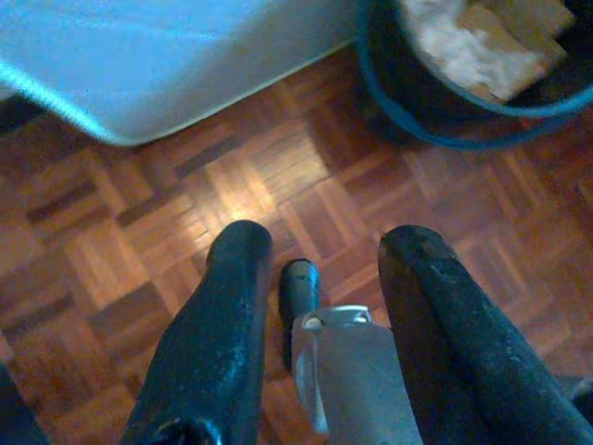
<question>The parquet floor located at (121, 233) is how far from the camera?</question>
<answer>0.629 meters</answer>
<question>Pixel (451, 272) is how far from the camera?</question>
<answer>0.075 meters</answer>
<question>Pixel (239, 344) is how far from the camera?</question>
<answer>0.061 meters</answer>
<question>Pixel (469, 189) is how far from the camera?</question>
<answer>0.690 meters</answer>
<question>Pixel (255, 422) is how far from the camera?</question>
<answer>0.066 meters</answer>
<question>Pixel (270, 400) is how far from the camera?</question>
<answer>0.649 meters</answer>
